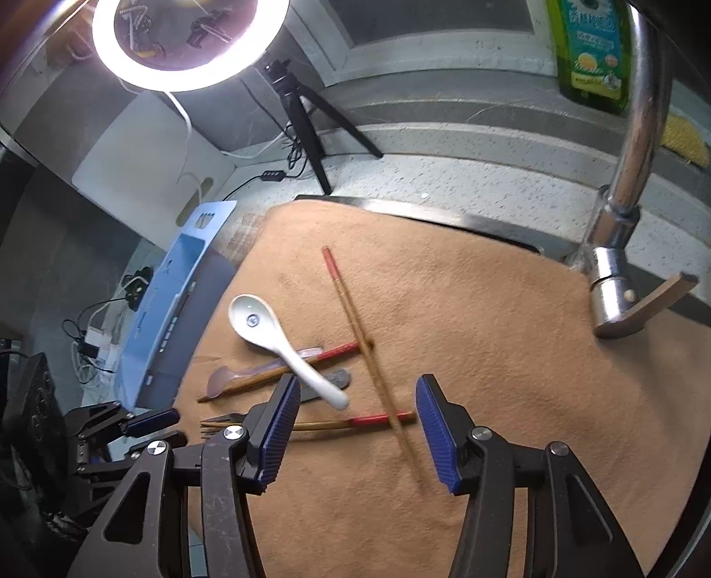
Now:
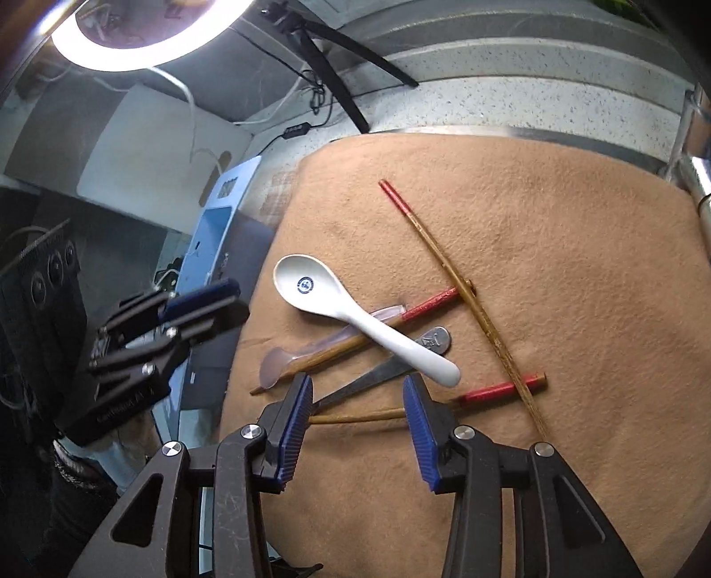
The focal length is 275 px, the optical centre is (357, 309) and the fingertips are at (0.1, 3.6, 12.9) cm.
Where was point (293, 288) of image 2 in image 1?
[243, 321]
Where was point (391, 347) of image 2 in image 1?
[305, 379]
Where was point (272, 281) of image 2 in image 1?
[227, 312]
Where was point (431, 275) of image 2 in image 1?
[344, 329]
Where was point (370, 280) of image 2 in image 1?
[300, 326]
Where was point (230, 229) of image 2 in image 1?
[200, 262]
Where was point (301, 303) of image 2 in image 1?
[247, 334]
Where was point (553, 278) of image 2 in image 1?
[432, 342]
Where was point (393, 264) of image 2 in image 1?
[319, 316]
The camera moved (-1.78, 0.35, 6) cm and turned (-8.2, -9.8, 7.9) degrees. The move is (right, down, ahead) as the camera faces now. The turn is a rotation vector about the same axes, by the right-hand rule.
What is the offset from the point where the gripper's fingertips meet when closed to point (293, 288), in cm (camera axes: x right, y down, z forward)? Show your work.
Same point in image 1: (243, 321)
Lens distortion: small
With the camera's turn undone = (243, 321) rotated by (8.2, 9.8, -7.9) degrees = (295, 294)
Parallax in y = 294 - 288 = 6 px, too small to triangulate
Depth ≈ 22.0 cm
Right of the camera = (x - centre x) * depth / focal length = (293 - 357) * 22.0 / 275 = -5.1 cm
Down from the camera = (y - centre y) * depth / focal length = (288 - 309) * 22.0 / 275 = -1.7 cm
Offset = (right, down, depth) - fingertips = (-5.1, -1.7, 22.0) - (0.1, 3.6, 12.9) = (-5.2, -5.3, 9.1) cm
Between the fingers? no
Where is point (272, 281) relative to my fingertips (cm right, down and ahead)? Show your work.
Same point in image 1: (227, 312)
Lens distortion: small
With the camera's turn undone = (227, 312) rotated by (8.2, 9.8, -7.9) degrees = (279, 287)
Parallax in x = 279 - 272 = 7 px, too small to triangulate
Depth ≈ 26.3 cm
Right of the camera ≈ -8.4 cm
Down from the camera ≈ -2.8 cm
Offset = (right, down, depth) - fingertips = (-8.4, -2.8, 26.3) - (0.1, 3.6, 12.9) = (-8.5, -6.4, 13.4) cm
Between the fingers? no
